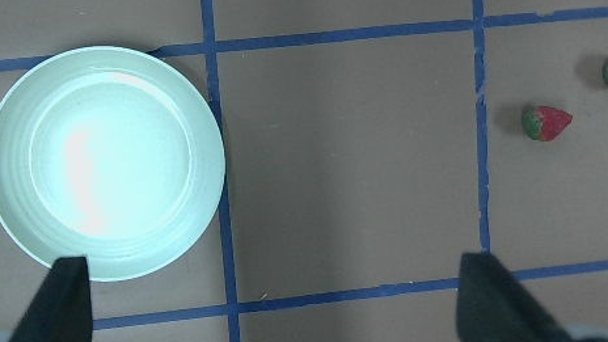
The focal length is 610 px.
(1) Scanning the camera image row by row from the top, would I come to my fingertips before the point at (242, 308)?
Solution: yes
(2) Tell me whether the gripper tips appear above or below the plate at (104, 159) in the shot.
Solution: below
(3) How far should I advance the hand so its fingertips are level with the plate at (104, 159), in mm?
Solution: 354 mm
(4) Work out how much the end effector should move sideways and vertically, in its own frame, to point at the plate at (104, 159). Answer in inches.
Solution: left by 5.0 in, then down by 2.8 in
